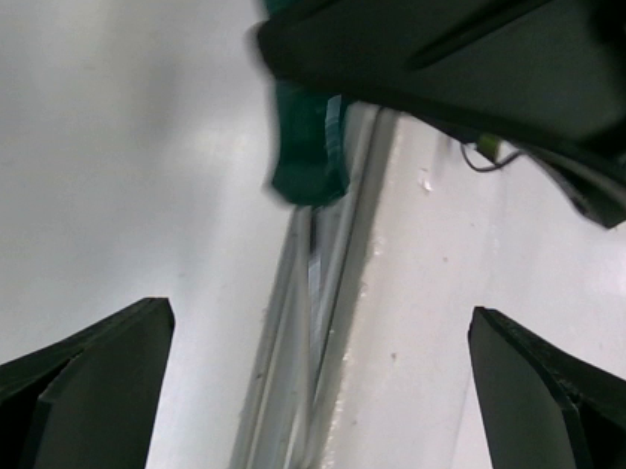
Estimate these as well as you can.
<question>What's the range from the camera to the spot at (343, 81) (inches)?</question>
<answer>5.1 in</answer>
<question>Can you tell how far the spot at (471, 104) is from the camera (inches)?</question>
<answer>5.1 in</answer>
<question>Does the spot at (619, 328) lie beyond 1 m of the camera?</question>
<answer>no</answer>
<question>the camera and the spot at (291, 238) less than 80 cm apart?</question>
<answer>yes</answer>
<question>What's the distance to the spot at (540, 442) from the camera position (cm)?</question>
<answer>9.2 cm</answer>
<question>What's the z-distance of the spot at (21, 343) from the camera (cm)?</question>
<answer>28.3 cm</answer>
